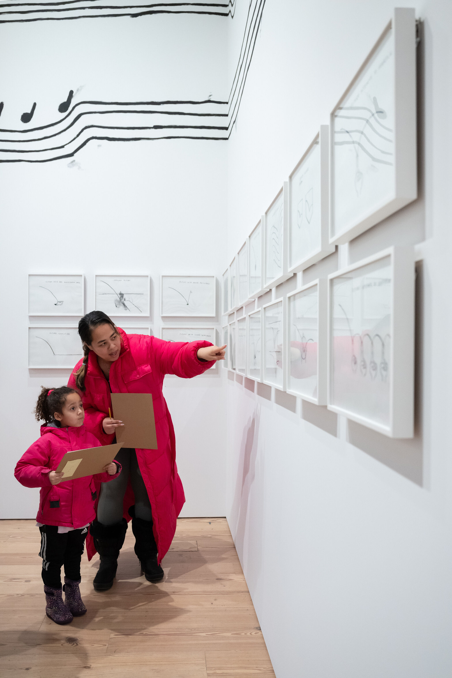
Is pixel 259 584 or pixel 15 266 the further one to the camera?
pixel 15 266

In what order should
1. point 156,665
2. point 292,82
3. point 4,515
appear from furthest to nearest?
point 4,515 > point 156,665 > point 292,82

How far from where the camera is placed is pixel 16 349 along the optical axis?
304 cm

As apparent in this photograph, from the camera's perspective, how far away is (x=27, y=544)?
2652 mm

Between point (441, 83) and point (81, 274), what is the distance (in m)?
2.80

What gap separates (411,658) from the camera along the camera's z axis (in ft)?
1.97

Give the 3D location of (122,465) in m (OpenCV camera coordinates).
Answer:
(-0.53, 0.65, 2.25)

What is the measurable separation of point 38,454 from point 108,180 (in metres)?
2.05

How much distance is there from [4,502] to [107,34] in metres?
3.32

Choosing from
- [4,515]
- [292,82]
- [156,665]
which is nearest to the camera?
[292,82]

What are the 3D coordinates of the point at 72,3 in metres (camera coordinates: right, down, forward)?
(-1.07, -2.35, 3.08)

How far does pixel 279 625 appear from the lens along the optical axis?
1.45m

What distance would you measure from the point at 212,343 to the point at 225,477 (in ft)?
3.12

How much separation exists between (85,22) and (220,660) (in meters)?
3.83

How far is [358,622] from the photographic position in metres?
0.79

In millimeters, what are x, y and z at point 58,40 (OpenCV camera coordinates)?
(-1165, -2071, 3068)

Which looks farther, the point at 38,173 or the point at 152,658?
the point at 38,173

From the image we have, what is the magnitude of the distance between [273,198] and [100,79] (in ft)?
7.83

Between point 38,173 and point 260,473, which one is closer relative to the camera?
point 260,473

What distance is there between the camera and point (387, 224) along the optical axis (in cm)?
68

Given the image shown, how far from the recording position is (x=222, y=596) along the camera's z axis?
2084 millimetres

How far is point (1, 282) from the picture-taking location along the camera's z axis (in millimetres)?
3051

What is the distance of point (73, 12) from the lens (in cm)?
309
